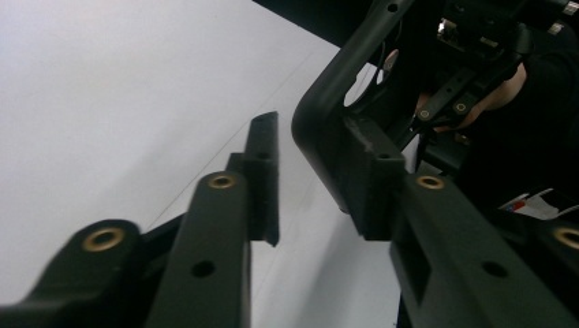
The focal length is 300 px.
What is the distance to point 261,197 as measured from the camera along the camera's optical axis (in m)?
0.09

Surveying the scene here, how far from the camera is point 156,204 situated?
0.23 metres

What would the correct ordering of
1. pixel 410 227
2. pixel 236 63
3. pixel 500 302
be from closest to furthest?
pixel 500 302
pixel 410 227
pixel 236 63

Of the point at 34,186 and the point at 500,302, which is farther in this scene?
the point at 34,186

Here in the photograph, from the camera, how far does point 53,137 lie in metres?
0.24

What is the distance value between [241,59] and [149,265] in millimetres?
367

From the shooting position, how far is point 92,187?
8.67 inches

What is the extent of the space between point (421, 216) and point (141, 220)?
0.21m

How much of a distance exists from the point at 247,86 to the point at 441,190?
0.32m

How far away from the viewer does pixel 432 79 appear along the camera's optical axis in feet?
0.72

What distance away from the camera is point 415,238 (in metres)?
0.07

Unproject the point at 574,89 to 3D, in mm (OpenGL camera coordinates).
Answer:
(265, 68, -272)

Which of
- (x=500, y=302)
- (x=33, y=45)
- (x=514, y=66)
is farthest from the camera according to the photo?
(x=33, y=45)

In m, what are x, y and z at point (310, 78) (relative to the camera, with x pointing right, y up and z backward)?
(0.032, 0.122, -0.424)

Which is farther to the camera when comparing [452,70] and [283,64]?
[283,64]

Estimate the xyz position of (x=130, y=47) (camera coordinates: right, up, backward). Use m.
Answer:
(-0.181, 0.134, -0.337)

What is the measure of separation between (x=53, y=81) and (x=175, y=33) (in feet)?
0.53

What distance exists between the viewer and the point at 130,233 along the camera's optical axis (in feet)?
0.21

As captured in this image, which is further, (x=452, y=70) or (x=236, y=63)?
(x=236, y=63)

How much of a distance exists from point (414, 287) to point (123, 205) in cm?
21.4

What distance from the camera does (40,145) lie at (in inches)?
8.97

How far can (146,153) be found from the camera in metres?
0.26

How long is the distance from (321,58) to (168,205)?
13.88 inches
